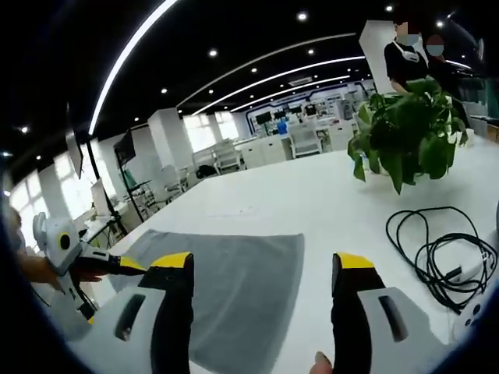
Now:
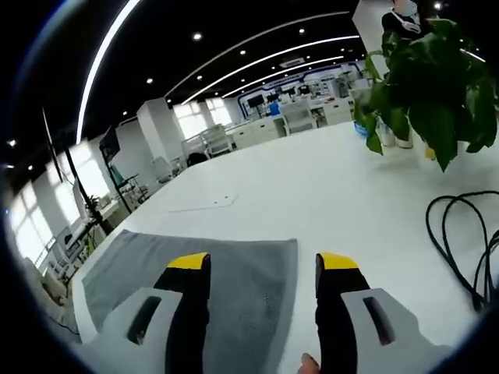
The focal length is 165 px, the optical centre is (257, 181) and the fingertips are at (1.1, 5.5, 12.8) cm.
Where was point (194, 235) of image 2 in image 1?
[225, 234]
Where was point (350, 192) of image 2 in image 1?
[339, 207]
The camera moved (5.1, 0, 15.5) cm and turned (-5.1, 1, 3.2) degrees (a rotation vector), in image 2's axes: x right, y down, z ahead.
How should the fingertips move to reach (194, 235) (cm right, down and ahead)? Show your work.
Same point in image 1: (225, 234)
Lens distortion: too large to triangulate
Estimated depth ~ 33.9 cm
Right of the camera ~ -14.3 cm
Down from the camera ~ 12.2 cm
From the fingertips = (right, down, depth) - fingertips = (-14.3, 12.2, 33.9) - (1.1, 5.5, 12.8) = (-15.4, 6.7, 21.1) cm
Between the fingers? no
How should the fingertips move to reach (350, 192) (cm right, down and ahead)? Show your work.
Same point in image 1: (339, 207)
Lens distortion: large, but it mostly cancels out here
With the camera's turn undone = (339, 207) rotated by (5.1, -1, -3.2) degrees = (336, 188)
Shift in x = 336 - 350 = -14 px
Pixels from centre = 336 - 257 = 79 px
Depth = (focal length * move right - pixels from centre * move ahead) / shift = (165 * 5.1 - 79 * 15.5) / (-14) = (841.5 - 1224.5) / (-14) = -383 / (-14) = 27.4 cm
Right of the camera ~ 17.3 cm
Down from the camera ~ 1.9 cm
From the fingertips = (right, down, depth) - fingertips = (17.3, 1.9, 27.4) - (1.1, 5.5, 12.8) = (16.2, -3.6, 14.6) cm
Between the fingers? no
